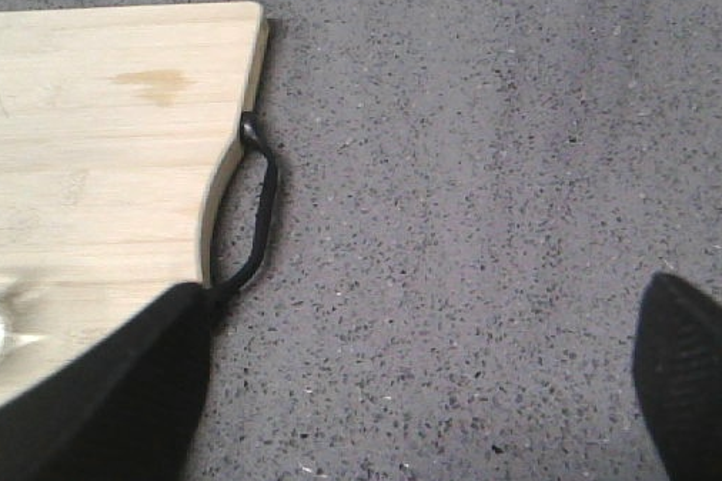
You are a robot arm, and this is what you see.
Q: Tell me whether the black handle seen at 247,130 is left or right of the end effector.
A: Left.
Q: What's the approach distance from the fingertips to the black handle seen at 247,130? In centimetres, please.
A: 22.9 cm.
